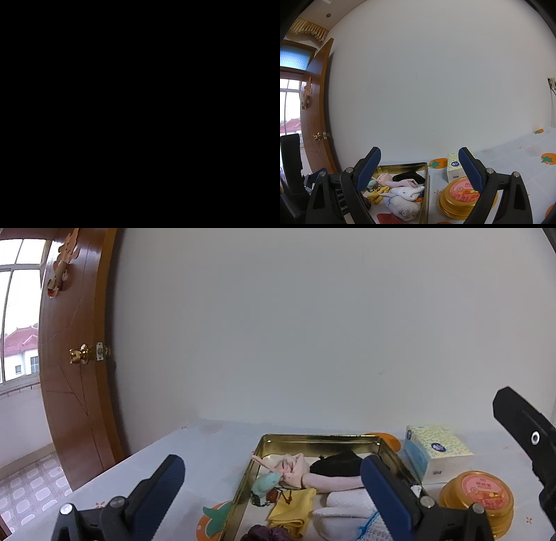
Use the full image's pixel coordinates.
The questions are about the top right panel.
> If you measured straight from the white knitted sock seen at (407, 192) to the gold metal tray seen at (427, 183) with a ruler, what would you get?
5.5 cm
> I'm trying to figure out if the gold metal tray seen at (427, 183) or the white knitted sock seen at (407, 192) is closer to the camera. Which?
the white knitted sock
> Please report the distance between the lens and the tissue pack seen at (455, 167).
25.8 cm
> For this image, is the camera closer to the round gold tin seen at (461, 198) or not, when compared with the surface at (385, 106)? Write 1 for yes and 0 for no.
1
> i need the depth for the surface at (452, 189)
16.8 cm
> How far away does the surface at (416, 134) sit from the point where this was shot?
47.9 cm
